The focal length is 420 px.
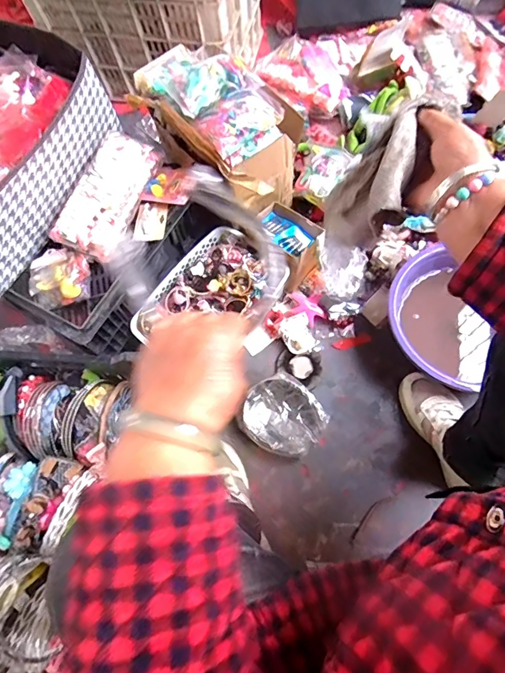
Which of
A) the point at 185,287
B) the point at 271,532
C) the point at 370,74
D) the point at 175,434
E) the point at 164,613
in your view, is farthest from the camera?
the point at 370,74

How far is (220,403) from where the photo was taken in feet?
0.929

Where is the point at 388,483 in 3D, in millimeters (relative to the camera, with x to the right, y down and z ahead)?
(244, 263, 750)

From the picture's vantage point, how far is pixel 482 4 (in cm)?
116.6

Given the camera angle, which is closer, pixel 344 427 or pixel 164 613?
pixel 164 613

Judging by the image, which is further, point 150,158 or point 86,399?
point 150,158

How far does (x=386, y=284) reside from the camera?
86.2 cm

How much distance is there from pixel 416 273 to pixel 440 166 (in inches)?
19.61

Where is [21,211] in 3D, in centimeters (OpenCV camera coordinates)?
(-36.6, -19.8, 66.2)

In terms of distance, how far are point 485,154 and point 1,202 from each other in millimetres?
626

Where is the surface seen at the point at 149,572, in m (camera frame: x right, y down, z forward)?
(-0.056, 0.129, 0.228)

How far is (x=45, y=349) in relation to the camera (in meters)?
0.879

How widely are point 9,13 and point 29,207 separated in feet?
3.976

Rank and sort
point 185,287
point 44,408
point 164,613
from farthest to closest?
point 185,287
point 44,408
point 164,613

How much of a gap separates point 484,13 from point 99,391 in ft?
4.681

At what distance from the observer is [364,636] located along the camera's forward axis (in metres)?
0.221

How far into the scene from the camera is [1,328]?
36.17 inches

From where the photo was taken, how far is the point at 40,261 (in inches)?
28.88

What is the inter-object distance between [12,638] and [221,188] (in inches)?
25.09

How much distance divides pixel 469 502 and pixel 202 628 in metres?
0.172

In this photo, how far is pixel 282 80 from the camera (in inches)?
39.81

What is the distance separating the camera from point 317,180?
2.943ft

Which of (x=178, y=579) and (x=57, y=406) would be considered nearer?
(x=178, y=579)
